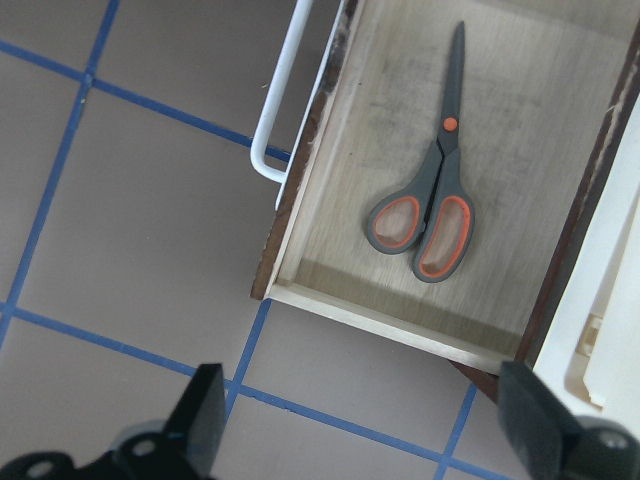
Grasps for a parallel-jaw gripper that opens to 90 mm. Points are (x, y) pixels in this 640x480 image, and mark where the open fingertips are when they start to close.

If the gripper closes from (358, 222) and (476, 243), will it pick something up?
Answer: Yes

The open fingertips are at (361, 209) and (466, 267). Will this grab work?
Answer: Yes

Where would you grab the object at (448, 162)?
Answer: [[399, 168], [488, 239]]

